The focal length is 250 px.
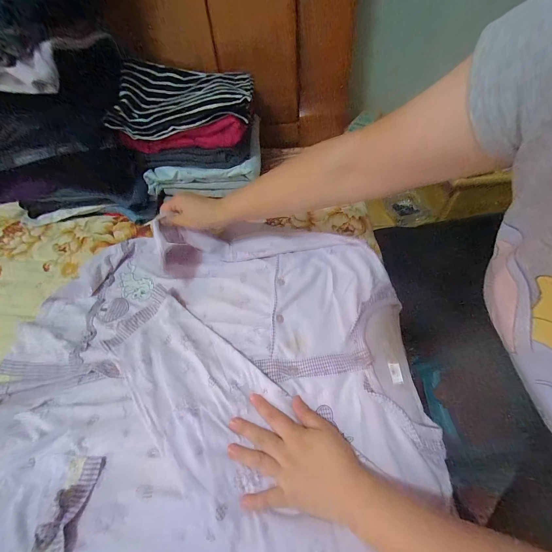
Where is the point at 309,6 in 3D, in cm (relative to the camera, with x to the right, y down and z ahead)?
(5.5, -43.9, 41.1)

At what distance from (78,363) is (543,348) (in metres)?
0.569

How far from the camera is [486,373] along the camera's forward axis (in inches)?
25.13

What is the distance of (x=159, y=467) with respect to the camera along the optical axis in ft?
0.998

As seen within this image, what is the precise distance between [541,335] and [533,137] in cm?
16.3

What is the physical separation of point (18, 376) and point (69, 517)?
220 mm

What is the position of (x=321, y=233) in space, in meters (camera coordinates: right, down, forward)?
(0.088, -0.081, 0.487)

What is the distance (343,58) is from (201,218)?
49.6 cm

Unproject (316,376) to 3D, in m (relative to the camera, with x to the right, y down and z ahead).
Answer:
(0.056, 0.140, 0.351)

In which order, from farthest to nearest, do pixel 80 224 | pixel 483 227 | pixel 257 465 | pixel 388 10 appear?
pixel 483 227 → pixel 80 224 → pixel 388 10 → pixel 257 465

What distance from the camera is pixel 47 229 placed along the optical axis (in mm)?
568

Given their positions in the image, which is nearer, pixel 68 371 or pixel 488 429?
pixel 68 371

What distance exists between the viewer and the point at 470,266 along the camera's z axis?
675 mm

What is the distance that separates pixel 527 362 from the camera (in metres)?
0.227

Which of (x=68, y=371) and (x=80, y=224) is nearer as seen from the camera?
(x=68, y=371)

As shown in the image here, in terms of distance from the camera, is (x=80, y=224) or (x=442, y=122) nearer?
(x=442, y=122)

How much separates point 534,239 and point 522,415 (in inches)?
24.35

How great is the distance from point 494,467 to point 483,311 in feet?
1.160

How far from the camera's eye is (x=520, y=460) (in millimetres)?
548

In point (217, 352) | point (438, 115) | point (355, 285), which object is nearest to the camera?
point (438, 115)

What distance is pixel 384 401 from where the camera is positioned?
328 millimetres

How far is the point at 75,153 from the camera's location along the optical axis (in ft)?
1.582

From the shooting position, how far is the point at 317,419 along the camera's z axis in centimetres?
32.5
